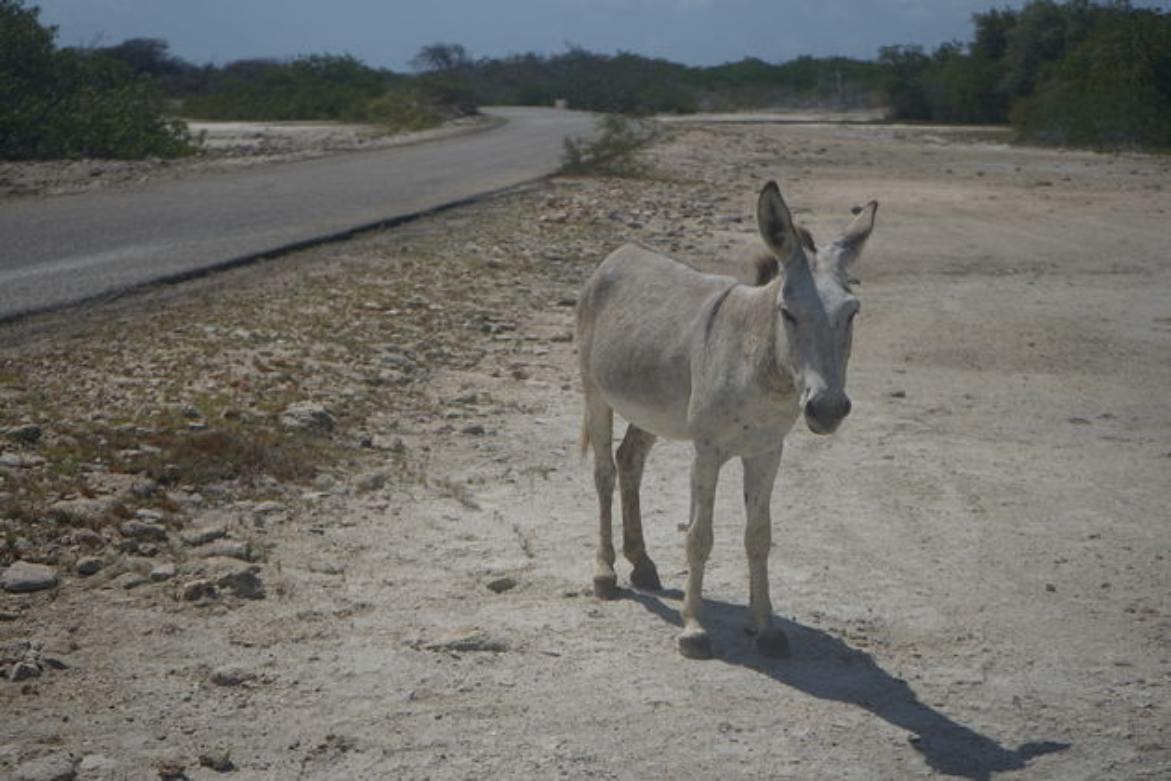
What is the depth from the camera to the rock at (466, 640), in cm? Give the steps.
Opposite edges: (425, 644), (508, 645)
Real span across the view ~ 38.5 cm
Apparent span = sqrt((508 - 425)**2 + (645 - 644)**2) = 83 px
Focal length ~ 1210 px
Distance = focal length * real span / apparent span = 1210 * 38.5 / 83 = 561.3 cm
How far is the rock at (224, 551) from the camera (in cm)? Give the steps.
Opposite edges: (196, 550), (252, 553)
Real span across the view ~ 29.8 cm
Apparent span = sqrt((252 - 196)**2 + (553 - 550)**2) = 56 px
Distance = focal length * real span / apparent span = 1210 * 29.8 / 56 = 643.9 cm
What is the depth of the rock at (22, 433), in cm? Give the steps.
Opposite edges: (2, 433), (42, 433)
Real span across the view ~ 25.4 cm
Apparent span = 42 - 2 = 40 px
Distance = focal length * real span / apparent span = 1210 * 25.4 / 40 = 768.4 cm
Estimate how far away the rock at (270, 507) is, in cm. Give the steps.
Opposite edges: (252, 508), (285, 506)
Real span across the view ~ 19.5 cm
Apparent span = sqrt((285 - 252)**2 + (508 - 506)**2) = 33 px
Distance = focal length * real span / apparent span = 1210 * 19.5 / 33 = 715.0 cm
